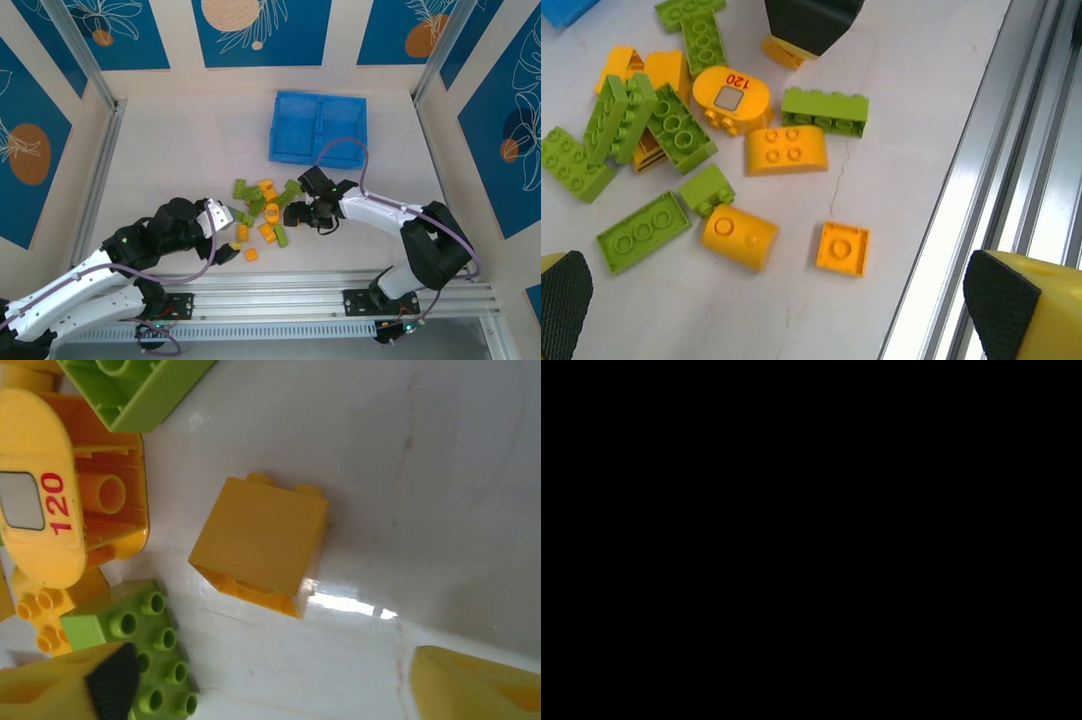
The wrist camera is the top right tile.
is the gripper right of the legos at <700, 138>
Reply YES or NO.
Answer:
YES.
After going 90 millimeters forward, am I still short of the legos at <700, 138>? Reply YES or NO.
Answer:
YES.
